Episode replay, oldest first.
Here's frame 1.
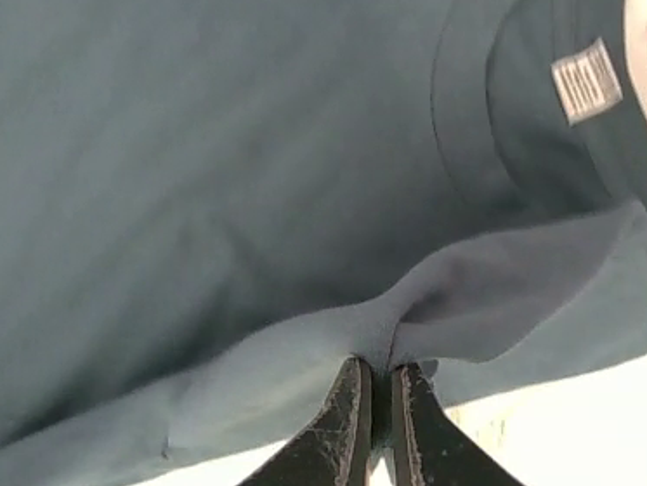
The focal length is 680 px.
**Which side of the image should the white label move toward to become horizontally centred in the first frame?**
left

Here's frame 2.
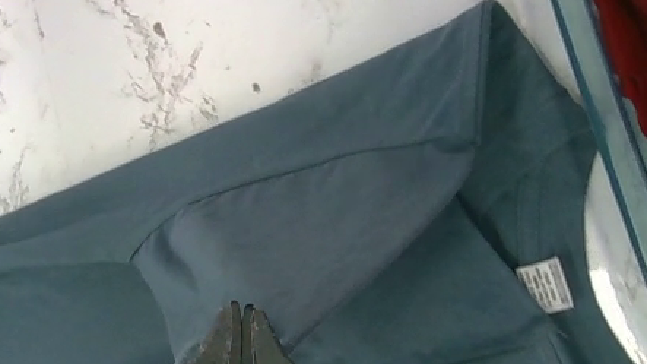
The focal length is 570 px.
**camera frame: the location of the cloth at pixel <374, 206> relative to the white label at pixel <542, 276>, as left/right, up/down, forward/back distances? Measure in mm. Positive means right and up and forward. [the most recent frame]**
(-81, 38, 29)

